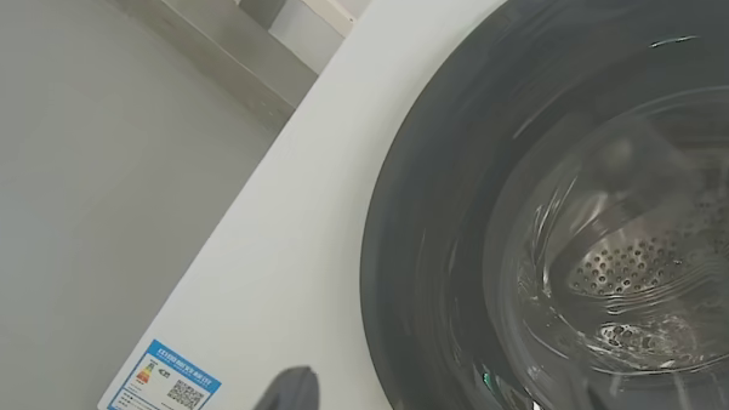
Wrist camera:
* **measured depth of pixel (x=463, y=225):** 410 mm.
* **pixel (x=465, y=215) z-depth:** 408 mm.
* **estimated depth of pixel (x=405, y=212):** 401 mm.
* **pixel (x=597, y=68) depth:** 362 mm.
